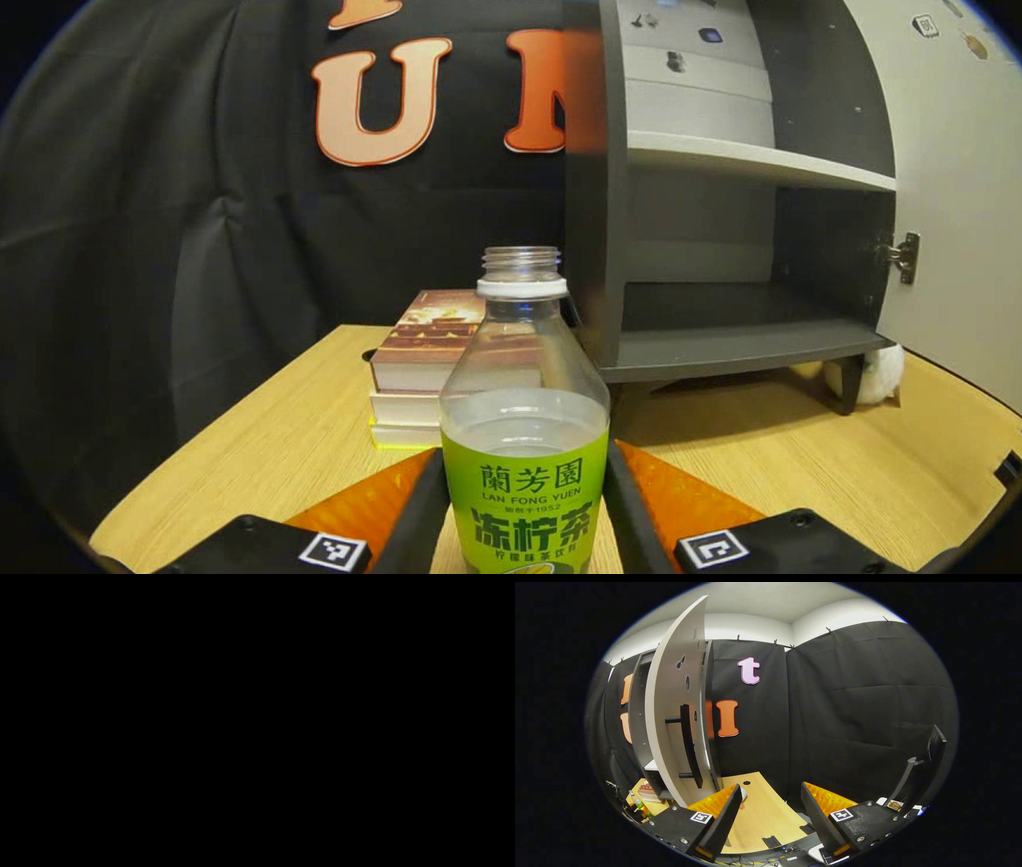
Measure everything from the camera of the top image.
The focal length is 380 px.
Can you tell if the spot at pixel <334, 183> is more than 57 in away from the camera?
Nope
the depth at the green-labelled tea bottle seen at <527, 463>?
Depth: 10.3 cm.
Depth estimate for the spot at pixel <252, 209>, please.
69.9 cm.
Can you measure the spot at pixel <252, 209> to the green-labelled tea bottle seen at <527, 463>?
Around 88.6 cm, point to point.
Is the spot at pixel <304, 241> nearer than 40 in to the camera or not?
Yep
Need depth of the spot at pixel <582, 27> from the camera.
It's 31.3 cm away.
